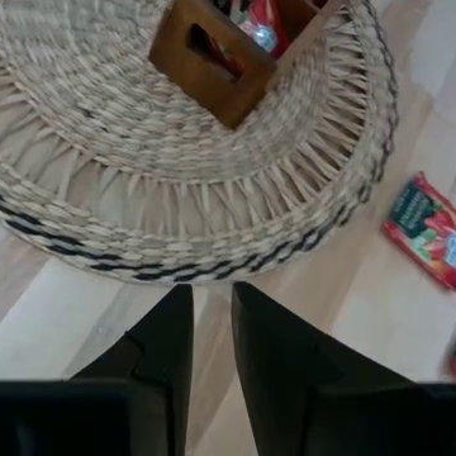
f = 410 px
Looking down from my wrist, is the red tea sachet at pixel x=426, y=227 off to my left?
No.

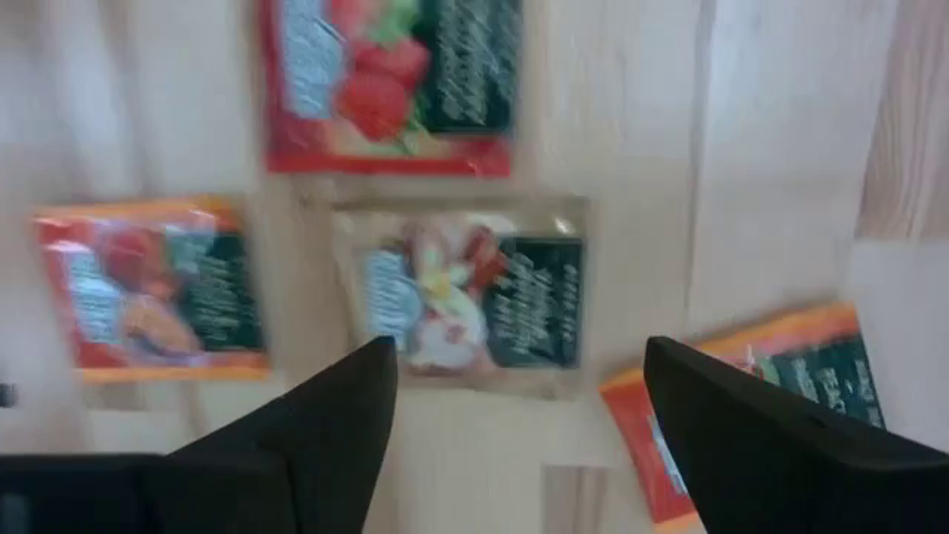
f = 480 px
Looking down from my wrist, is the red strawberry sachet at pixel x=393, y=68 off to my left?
Yes.

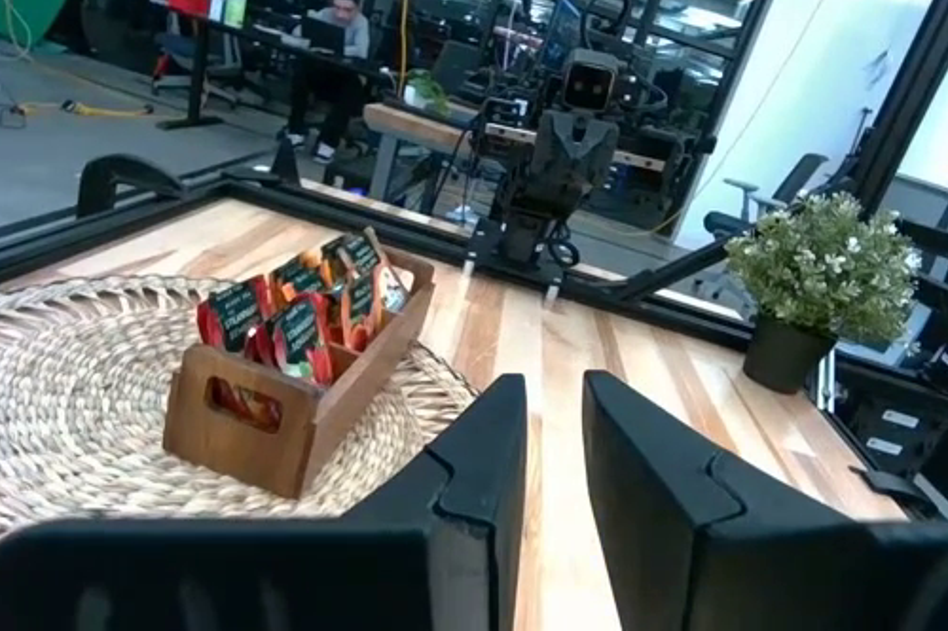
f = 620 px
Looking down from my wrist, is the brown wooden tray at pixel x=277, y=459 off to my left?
Yes.

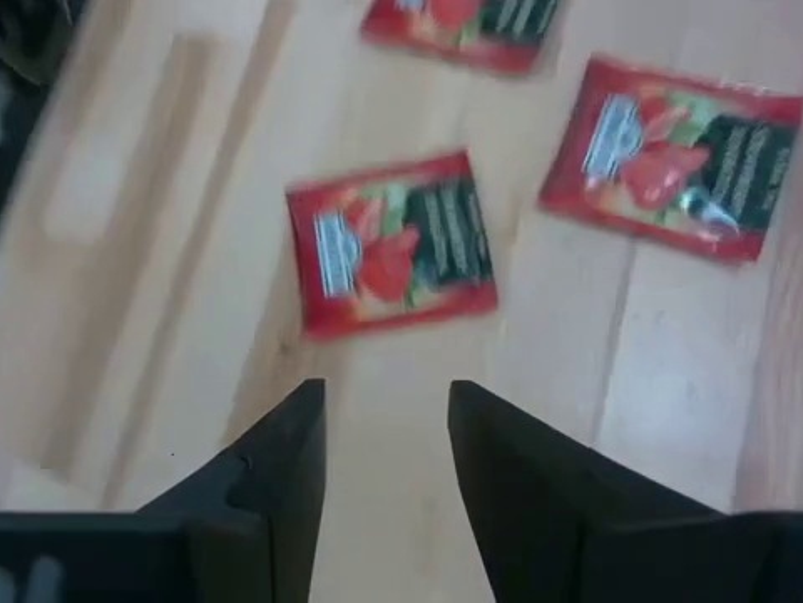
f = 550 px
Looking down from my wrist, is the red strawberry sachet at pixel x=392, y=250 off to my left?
No.

